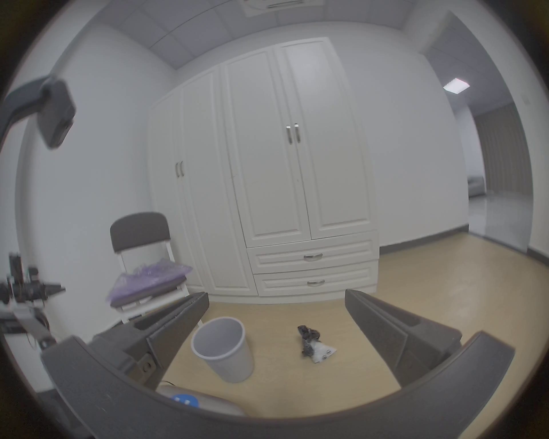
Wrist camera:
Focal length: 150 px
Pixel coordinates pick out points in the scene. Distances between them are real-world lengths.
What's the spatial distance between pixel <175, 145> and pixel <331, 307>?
153.8 centimeters
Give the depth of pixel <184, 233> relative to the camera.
99.5 centimeters
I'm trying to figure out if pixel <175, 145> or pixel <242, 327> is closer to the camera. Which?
Pixel <242, 327>
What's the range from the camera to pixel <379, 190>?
121.0 centimeters
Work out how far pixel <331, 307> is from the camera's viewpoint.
80.9 centimeters
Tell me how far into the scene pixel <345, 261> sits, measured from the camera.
80.5 centimeters
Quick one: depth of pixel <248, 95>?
74.2 centimeters
